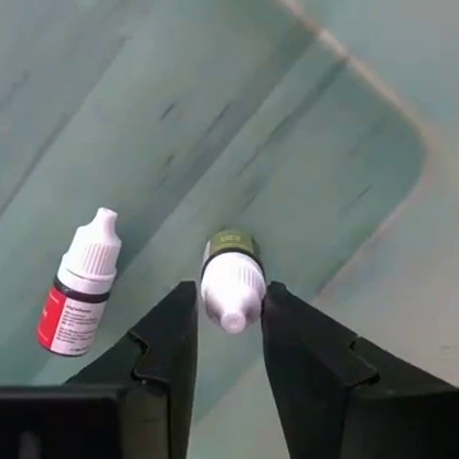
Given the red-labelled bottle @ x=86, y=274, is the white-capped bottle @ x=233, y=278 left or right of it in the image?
Right
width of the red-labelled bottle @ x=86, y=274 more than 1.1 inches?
No
